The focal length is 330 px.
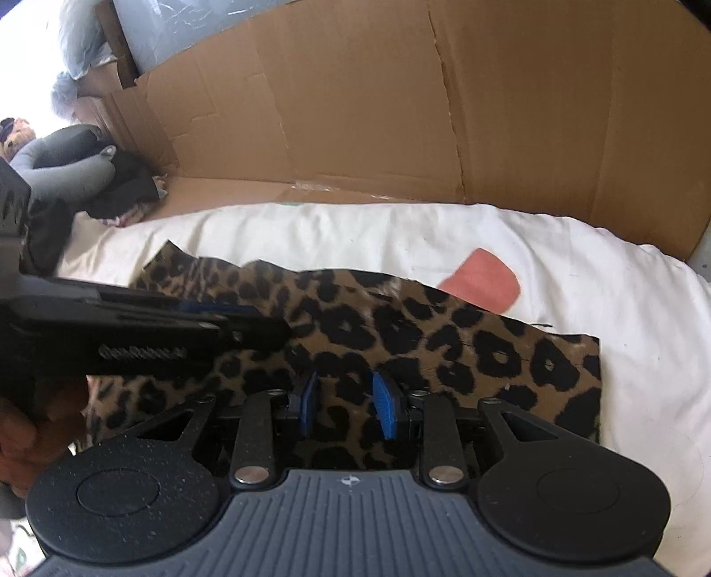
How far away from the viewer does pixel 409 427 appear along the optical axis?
0.287 ft

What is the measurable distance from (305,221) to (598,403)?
26.7cm

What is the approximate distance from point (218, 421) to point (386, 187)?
0.285 metres

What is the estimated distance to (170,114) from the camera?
1.328 feet

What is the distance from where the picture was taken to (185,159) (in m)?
0.480

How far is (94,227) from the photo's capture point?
1.266 feet

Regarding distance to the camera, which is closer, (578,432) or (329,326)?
(578,432)

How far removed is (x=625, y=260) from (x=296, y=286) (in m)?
0.216

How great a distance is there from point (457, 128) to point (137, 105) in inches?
21.00

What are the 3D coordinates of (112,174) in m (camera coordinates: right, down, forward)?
(-0.440, -0.235, 0.455)

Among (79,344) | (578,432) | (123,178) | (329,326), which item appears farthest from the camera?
(123,178)

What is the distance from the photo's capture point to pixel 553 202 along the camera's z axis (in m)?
0.225

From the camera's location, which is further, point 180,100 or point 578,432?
point 180,100

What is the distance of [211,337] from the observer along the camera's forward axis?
120mm

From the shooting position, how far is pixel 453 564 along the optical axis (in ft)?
0.116

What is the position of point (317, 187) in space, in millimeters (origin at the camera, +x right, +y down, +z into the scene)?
(-42, -132, 362)

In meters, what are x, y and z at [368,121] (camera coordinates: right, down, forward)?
(0.013, -0.161, 0.264)

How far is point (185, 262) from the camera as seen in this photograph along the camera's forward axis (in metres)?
0.276

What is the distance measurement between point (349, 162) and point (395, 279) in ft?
0.635

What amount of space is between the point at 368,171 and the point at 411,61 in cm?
13.0

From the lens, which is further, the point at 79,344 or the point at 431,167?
the point at 431,167

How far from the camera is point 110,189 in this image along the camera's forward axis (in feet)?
1.463

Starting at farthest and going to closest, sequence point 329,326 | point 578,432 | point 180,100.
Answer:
1. point 180,100
2. point 329,326
3. point 578,432
